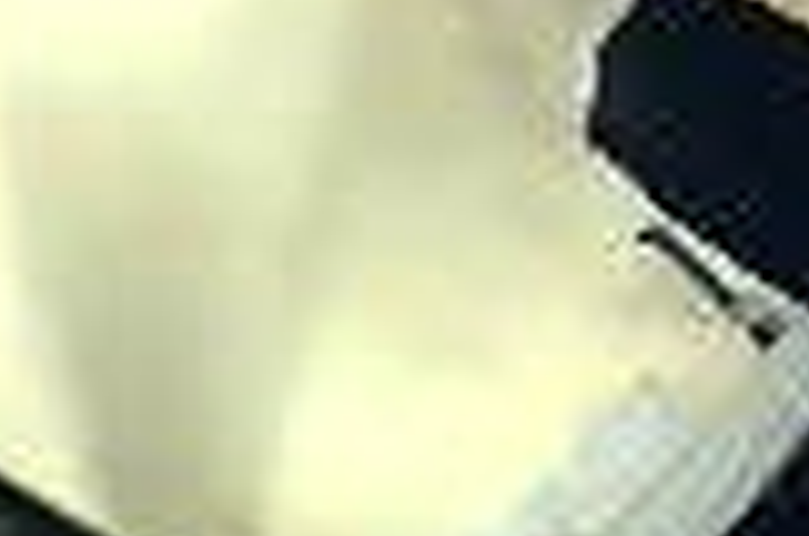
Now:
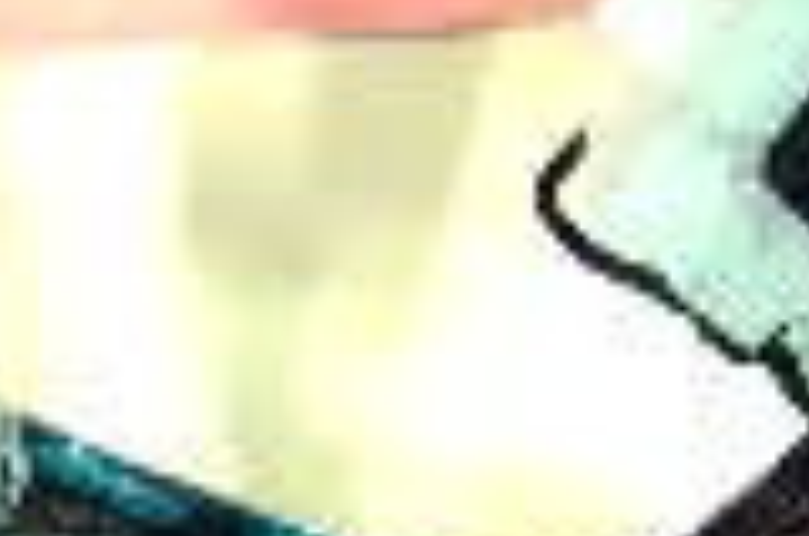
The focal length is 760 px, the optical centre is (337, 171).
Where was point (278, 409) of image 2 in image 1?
[166, 436]
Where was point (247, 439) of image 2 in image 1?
[127, 467]
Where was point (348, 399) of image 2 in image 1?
[276, 442]
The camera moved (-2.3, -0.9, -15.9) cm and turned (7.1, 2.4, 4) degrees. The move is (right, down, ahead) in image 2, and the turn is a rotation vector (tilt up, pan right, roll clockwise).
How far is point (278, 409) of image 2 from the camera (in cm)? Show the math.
Match in image 1: (166, 436)
Lens distortion: too large to triangulate
Depth by eye ≈ 35.7 cm
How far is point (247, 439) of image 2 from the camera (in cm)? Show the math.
Match in image 1: (127, 467)
Lens distortion: too large to triangulate
Depth by eye ≈ 37.1 cm
